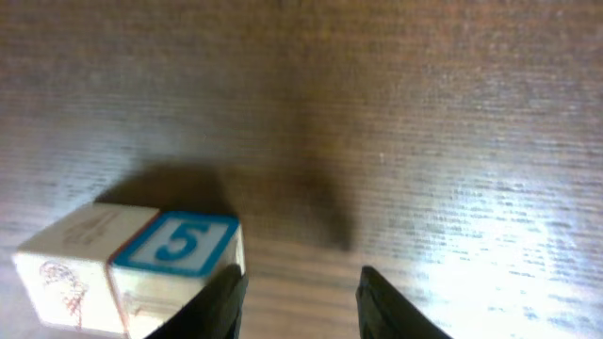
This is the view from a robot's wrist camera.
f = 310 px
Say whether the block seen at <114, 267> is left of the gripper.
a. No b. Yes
b
